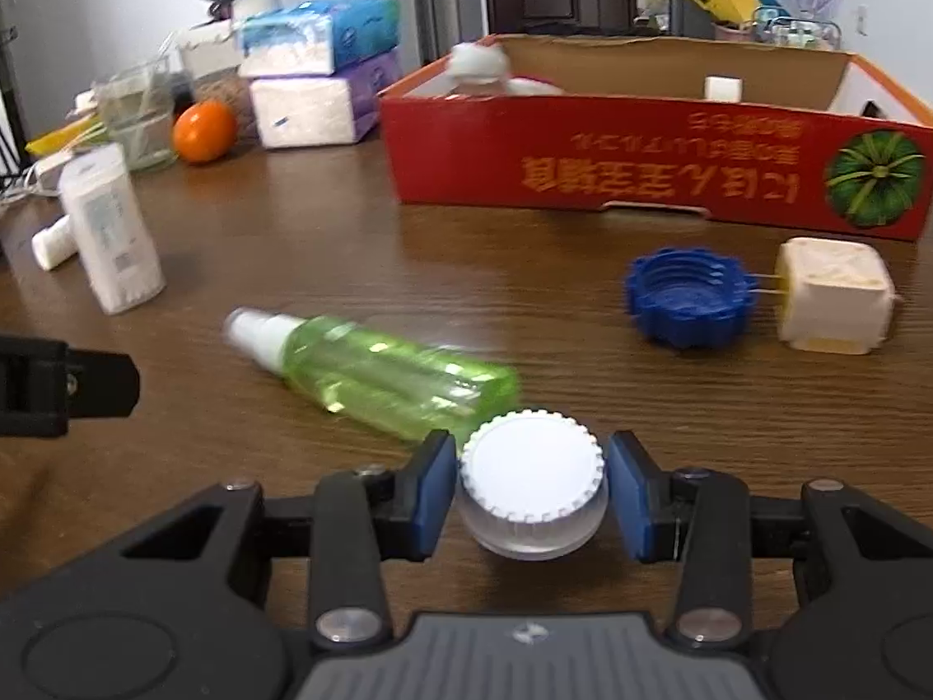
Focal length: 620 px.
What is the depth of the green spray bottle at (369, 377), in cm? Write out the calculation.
Physical span ~ 3.3 cm
Edges: (358, 421), (381, 332)
Apparent span = sqrt((381 - 358)**2 + (421 - 332)**2) = 92 px
Distance = focal length * physical span / apparent span = 620 * 3.3 / 92 = 22.2 cm
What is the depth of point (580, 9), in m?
4.40
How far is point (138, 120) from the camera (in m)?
0.50
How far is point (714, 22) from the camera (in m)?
2.56
